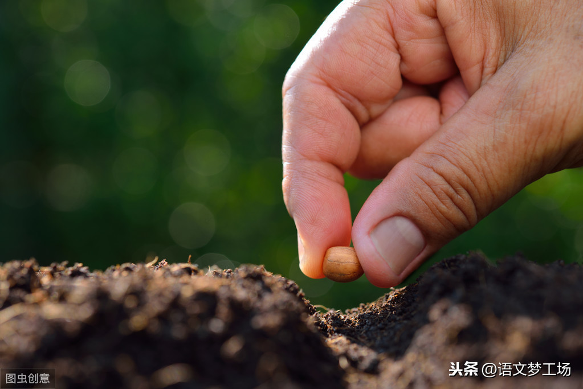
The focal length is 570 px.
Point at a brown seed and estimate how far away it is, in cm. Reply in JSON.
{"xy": [341, 264], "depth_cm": 14.6}
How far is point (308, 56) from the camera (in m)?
0.16
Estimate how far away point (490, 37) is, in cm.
13.8
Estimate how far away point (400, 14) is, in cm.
15.3
